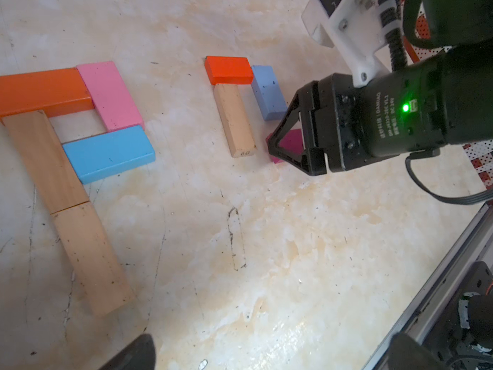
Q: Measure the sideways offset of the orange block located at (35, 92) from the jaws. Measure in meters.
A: The side-to-side move that centers the gripper on the orange block located at (35, 92) is 0.178m left.
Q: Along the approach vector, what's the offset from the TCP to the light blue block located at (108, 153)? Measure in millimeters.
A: The light blue block located at (108, 153) lies ahead of the gripper tips, along the gripper axis, by 129mm.
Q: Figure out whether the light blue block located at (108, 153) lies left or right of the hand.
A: With the gripper as reference, the light blue block located at (108, 153) sits to the left.
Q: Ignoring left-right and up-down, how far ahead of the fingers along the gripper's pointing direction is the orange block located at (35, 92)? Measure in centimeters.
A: The approach depth from the fingertips to the orange block located at (35, 92) is about 13.9cm.
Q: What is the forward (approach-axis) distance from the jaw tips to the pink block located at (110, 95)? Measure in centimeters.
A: Moving straight along its axis, the tool tip reaches the level of the pink block located at (110, 95) after 16.2cm.
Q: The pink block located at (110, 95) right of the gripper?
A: No
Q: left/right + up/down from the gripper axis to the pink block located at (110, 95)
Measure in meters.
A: To center the pink block located at (110, 95) on the tool axis, the gripper moves 0.137m left and 0.077m up.
